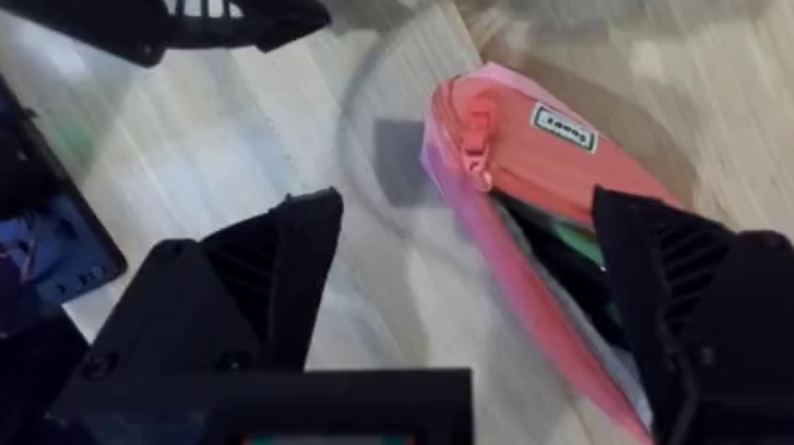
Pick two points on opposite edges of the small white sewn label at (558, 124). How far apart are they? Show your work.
True span ≈ 3.6 cm
Endpoints: (534, 112), (596, 144)
Span in pixels = √((596 - 534)² + (144 - 112)²) = 70 px
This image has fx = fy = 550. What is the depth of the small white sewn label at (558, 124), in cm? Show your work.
Distance = focal length × true span / span in pixels = 550 × 3.6 / 70 = 28.3 cm
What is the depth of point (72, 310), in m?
0.41
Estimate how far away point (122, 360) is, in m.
0.11
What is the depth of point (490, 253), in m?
0.27
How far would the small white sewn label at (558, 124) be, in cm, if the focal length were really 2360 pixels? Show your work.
Distance = focal length × true span / span in pixels = 2360 × 3.6 / 70 = 121.4 cm
